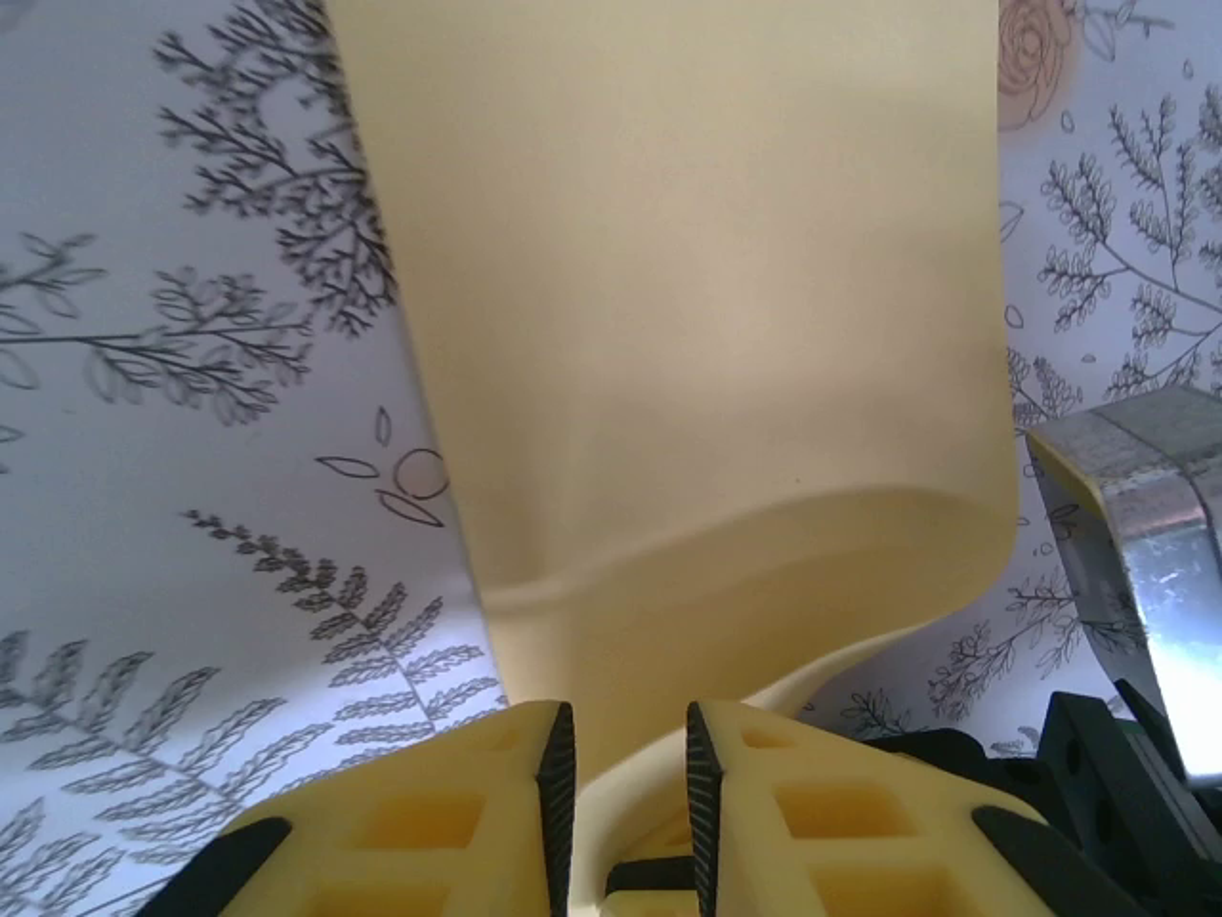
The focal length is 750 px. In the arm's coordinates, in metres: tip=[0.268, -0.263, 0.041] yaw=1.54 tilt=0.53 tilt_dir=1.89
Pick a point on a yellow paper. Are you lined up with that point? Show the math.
Yellow paper: at (694, 228)
Going straight down, the gripper lands at: (545, 636)
Error right in the picture ≈ 0.026 m
Error up in the picture ≈ 0.062 m
Picture right, in the arm's axes = (cos(yaw), sin(yaw)) = (cos(1.54), sin(1.54)) = (0.031, 1.000)
Picture up, in the arm's axes = (-sin(yaw), cos(yaw)) = (-1.000, 0.031)
Move = error right × picture right + error up × picture up = 0.026 × (0.031, 1.000) + 0.062 × (-1.000, 0.031) = (-0.061, 0.028) m
Target = tip + move = (0.268, -0.263) + (-0.061, 0.028) = (0.207, -0.235) m
Length of the move = √((-0.061)² + 0.028²) = 0.067 m
Lined up (within 0.02 m)? 0.067 ≥ 0.02, so no
